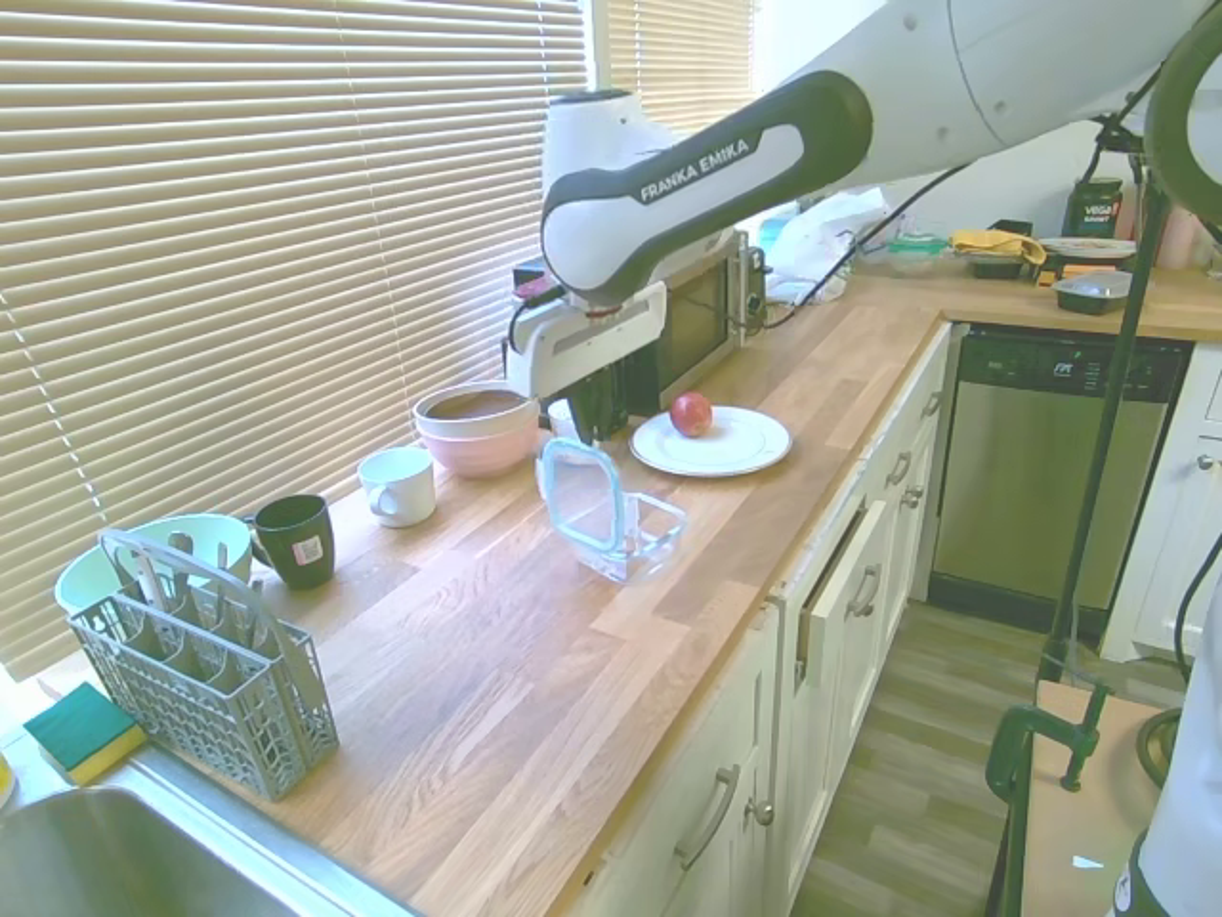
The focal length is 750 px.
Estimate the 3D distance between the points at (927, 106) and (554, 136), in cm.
30.5
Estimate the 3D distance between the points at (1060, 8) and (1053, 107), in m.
0.050
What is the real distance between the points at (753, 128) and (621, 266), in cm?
12.9
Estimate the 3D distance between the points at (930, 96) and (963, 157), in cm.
5.2
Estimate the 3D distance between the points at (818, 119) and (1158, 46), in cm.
15.9
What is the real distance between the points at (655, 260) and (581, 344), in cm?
21.0
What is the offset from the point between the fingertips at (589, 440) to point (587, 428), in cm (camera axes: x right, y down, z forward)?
-0.1, -1.2, -2.4
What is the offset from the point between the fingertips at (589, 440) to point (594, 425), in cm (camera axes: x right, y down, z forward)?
0.7, -1.6, -2.4
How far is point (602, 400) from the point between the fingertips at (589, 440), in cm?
5.5
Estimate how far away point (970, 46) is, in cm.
39.0
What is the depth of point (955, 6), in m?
0.392
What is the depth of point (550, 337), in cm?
68.2
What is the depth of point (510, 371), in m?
0.697
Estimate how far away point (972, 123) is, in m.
0.417
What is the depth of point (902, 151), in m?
0.436
